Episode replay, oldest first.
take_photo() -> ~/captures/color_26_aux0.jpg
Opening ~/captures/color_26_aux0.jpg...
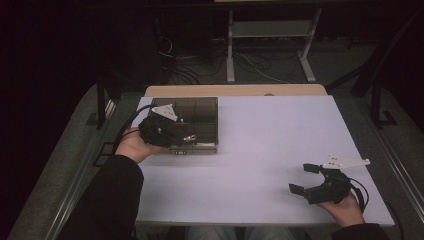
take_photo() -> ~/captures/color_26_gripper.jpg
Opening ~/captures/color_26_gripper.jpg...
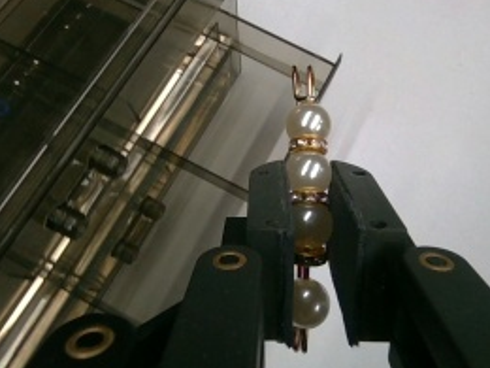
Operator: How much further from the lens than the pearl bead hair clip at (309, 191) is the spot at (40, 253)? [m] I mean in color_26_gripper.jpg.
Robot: around 0.057 m
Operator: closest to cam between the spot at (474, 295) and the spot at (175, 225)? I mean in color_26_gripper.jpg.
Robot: the spot at (474, 295)
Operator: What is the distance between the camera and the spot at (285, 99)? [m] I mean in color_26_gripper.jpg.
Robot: around 0.260 m
